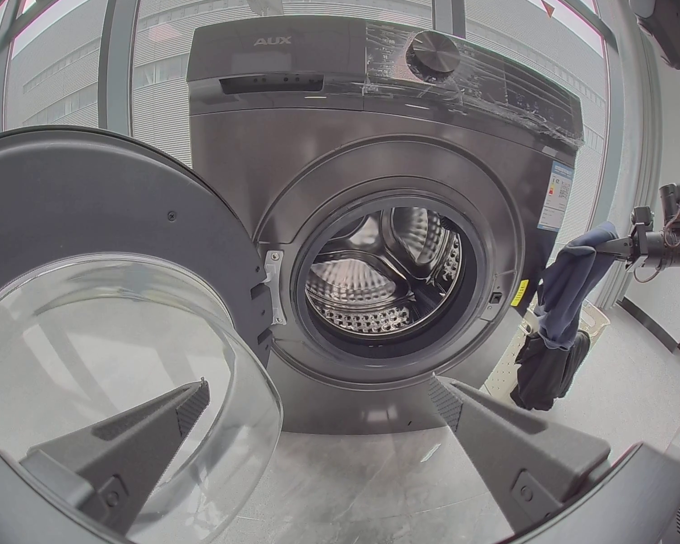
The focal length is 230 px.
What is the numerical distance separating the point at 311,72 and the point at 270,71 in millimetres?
46

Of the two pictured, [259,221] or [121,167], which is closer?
[121,167]

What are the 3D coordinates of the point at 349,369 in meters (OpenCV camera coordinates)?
(0.020, 0.191, 0.443)

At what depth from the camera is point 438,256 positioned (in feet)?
2.23

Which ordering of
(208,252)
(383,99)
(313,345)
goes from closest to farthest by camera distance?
(208,252) < (383,99) < (313,345)

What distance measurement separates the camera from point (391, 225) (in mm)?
614

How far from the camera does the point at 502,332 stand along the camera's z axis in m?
0.42

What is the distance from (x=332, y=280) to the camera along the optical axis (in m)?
0.68

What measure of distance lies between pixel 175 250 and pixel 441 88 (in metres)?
0.33

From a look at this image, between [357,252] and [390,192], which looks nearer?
[390,192]

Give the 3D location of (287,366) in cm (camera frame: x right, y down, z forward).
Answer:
(-9.8, 18.1, 42.3)

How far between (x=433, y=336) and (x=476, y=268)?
0.16 metres

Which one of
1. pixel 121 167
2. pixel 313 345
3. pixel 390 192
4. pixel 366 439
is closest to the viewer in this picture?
pixel 121 167

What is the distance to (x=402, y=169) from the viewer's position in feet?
0.92

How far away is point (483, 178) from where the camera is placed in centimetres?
28.6

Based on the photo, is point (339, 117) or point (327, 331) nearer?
point (339, 117)

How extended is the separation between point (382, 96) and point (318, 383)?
48.9cm

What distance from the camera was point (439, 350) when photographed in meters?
0.43

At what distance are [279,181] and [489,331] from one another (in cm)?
45.8

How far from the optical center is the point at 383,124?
247 millimetres

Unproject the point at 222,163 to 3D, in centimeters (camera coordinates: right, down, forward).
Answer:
(-14.4, -13.7, 25.3)

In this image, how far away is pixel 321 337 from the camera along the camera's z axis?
406 mm

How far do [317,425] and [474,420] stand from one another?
58.5 cm
